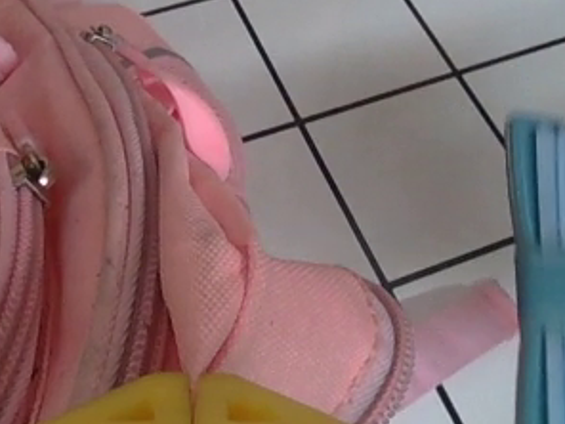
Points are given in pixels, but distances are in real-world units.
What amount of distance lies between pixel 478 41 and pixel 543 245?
270mm

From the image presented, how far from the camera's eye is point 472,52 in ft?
1.485

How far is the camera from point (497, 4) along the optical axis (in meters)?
0.472

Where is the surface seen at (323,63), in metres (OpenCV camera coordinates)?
(0.023, -0.085, 0.435)

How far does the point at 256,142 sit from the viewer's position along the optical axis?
406 mm

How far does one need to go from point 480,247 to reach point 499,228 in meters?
0.016

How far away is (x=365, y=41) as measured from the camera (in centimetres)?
44.6

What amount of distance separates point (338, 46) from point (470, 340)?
0.178 meters

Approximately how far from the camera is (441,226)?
0.399m

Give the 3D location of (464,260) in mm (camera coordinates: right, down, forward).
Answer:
(89, 23, 392)

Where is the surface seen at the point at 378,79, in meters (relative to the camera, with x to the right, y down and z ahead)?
(0.054, -0.076, 0.435)

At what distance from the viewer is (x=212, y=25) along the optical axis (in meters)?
0.437

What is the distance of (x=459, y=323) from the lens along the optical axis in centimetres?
37.7

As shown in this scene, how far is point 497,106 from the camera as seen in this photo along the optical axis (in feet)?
1.433

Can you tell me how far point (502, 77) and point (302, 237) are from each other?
0.523 ft

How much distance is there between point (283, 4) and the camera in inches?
17.75
